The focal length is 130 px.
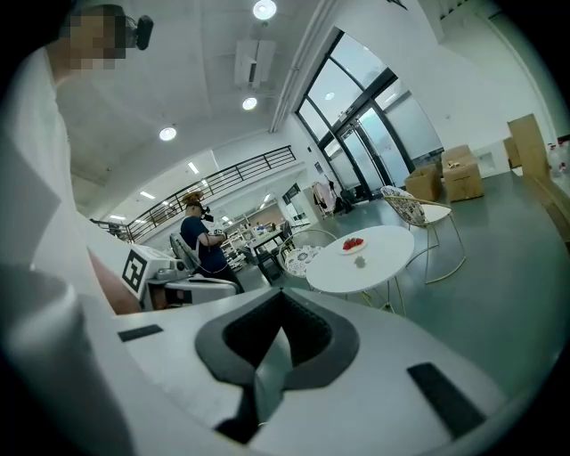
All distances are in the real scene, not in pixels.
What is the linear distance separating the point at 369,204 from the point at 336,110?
3.119 metres

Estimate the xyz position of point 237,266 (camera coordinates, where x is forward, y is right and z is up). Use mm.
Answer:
(4533, -1657, -1457)

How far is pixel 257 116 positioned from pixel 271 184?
309.9 centimetres

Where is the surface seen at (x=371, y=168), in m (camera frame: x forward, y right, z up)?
(3.464, 2.627, 1.707)

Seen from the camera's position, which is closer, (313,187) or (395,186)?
(395,186)

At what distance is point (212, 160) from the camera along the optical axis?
15.593 feet

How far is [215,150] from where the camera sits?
15.405ft

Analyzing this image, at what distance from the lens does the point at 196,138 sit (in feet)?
13.253

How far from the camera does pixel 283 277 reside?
7.703 feet

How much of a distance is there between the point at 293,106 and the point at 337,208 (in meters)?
4.304

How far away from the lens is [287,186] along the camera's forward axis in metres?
6.026

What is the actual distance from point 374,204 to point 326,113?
3.348 meters

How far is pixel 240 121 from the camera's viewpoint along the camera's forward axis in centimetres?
455.1

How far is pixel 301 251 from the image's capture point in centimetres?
125.6

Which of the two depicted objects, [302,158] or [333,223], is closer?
[333,223]

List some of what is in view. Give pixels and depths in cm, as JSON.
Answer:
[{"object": "plate", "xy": [355, 248], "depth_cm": 57.7}]

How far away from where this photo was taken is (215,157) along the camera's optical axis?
15.383 ft
